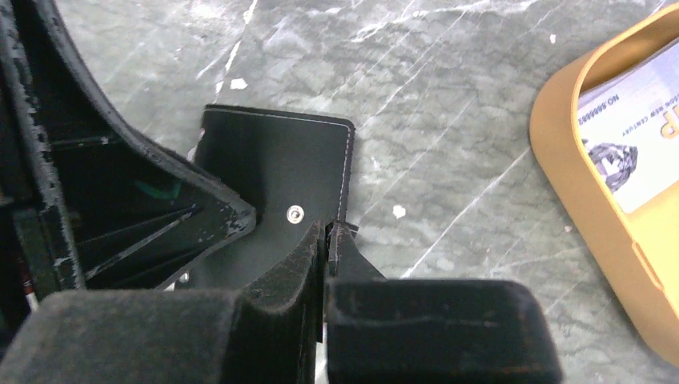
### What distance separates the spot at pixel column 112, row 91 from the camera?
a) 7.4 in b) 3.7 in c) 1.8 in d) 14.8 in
a)

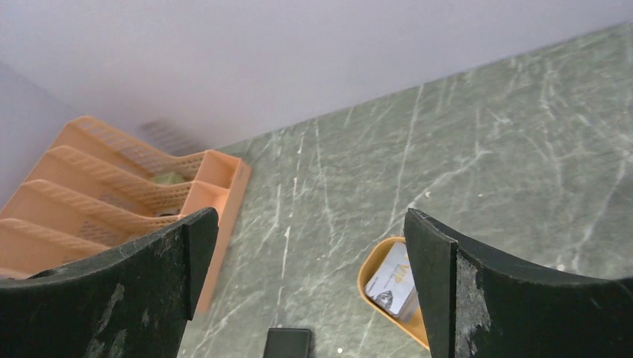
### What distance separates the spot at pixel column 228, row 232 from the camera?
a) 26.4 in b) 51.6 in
a)

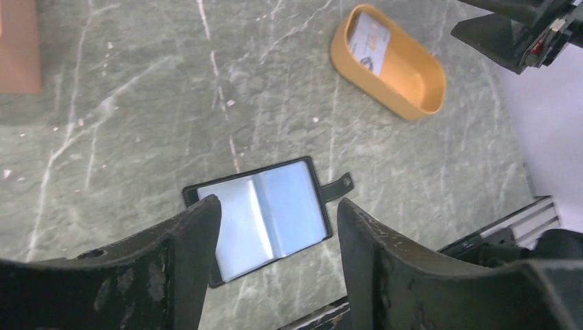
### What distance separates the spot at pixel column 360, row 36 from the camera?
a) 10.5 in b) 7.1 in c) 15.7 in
c)

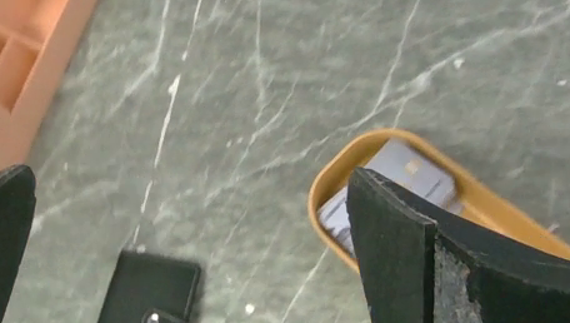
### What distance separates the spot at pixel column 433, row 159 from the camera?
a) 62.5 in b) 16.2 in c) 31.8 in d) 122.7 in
b)

